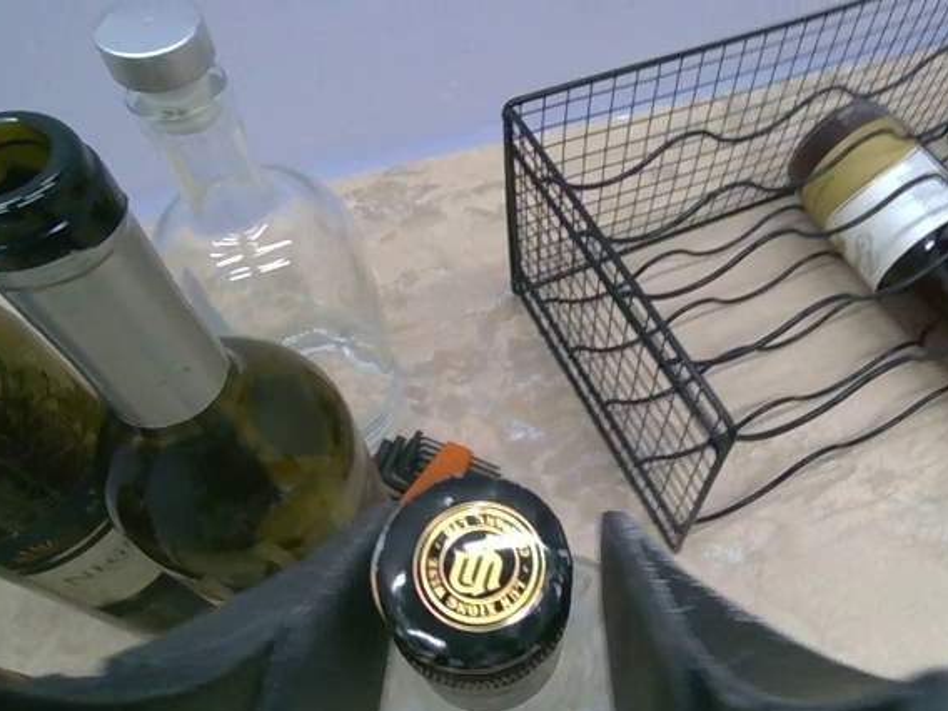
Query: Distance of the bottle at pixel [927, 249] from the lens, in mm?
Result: 408
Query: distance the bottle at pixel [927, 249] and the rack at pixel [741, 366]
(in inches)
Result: 5
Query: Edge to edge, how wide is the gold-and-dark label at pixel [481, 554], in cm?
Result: 2
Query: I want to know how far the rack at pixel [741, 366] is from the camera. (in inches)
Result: 18
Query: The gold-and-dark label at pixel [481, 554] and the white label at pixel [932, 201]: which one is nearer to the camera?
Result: gold-and-dark label
